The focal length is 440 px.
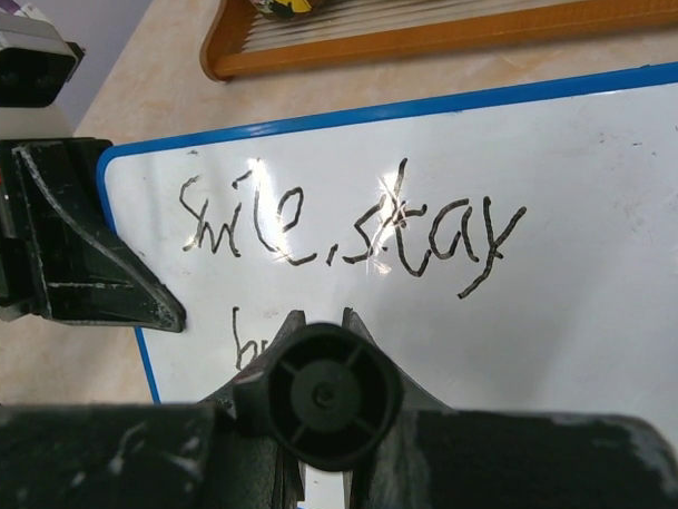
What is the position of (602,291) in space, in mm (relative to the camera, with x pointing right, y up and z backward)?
(89, -12, -146)

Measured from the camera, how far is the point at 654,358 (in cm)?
14.5

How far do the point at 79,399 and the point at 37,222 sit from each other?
248mm

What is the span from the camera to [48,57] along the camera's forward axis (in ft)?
0.741

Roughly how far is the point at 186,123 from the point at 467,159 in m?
0.412

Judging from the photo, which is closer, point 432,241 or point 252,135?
point 432,241

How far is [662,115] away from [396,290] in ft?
0.348

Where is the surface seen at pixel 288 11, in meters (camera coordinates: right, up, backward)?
(-0.048, 0.234, -0.421)

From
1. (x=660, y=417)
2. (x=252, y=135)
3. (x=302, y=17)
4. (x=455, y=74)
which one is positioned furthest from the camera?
(x=302, y=17)

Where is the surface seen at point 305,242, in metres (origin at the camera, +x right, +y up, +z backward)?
(-0.015, 0.005, -0.197)

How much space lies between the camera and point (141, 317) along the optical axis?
24.4 centimetres

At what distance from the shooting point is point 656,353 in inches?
5.67

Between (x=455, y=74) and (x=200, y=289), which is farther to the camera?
(x=455, y=74)

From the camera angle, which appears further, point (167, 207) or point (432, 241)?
point (167, 207)

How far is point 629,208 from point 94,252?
252 millimetres

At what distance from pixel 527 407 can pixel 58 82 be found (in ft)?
0.946

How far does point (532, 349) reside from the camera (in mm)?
163

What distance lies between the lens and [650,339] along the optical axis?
0.471 ft

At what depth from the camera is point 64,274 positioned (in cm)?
24.6

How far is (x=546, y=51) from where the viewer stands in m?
0.310

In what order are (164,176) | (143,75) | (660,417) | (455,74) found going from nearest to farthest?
(660,417) < (164,176) < (455,74) < (143,75)

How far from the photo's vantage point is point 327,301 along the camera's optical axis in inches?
7.91

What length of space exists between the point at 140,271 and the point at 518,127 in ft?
0.654
